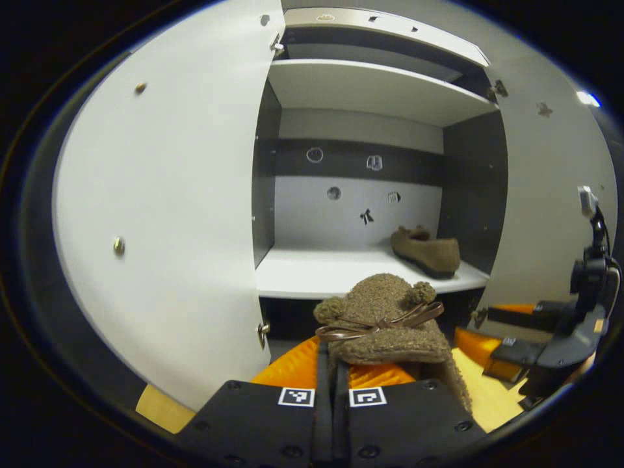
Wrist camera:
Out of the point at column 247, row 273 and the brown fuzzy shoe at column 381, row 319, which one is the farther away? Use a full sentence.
Of the point at column 247, row 273 and the brown fuzzy shoe at column 381, row 319, the one with the larger depth is the point at column 247, row 273.
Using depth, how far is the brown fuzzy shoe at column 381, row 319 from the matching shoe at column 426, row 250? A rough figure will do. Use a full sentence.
Measured in 3D, the distance from the brown fuzzy shoe at column 381, row 319 to the matching shoe at column 426, row 250 is 30 cm.
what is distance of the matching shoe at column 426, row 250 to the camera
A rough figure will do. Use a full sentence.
The distance from the camera to the matching shoe at column 426, row 250 comes out to 36 cm.
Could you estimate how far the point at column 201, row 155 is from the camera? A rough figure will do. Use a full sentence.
The distance from the camera to the point at column 201, row 155 is 15 cm.
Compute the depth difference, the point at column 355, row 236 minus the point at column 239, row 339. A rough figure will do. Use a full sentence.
The offset in depth of the point at column 355, row 236 relative to the point at column 239, row 339 is 35 cm.
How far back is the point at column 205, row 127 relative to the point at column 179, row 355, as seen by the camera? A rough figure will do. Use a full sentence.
The depth gap between the point at column 179, row 355 and the farther point at column 205, row 127 is 4 cm.
